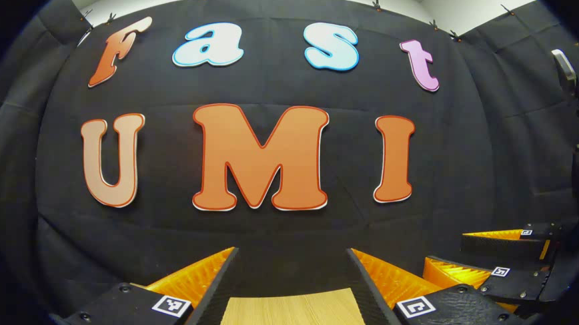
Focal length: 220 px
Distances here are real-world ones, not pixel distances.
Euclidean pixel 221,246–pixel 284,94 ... 48.6 centimeters
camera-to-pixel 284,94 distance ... 52.0 centimeters
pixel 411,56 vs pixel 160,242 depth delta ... 9.0 centimeters
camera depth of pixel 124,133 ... 46.1 centimeters
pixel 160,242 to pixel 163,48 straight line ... 66.1 centimeters
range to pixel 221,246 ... 50.5 centimeters
